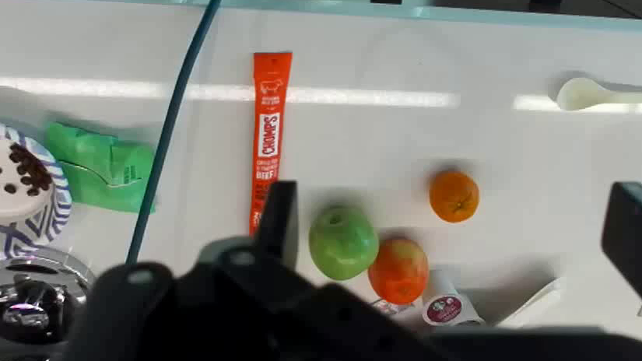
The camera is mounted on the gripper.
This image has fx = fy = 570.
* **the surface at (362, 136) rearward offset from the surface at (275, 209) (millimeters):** 423
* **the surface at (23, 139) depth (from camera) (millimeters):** 491
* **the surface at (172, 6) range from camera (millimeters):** 477
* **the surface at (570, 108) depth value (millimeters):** 560
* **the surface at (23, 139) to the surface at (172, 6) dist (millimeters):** 169
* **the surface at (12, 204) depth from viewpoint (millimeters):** 562
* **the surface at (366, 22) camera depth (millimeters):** 500
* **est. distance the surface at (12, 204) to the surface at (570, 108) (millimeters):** 554
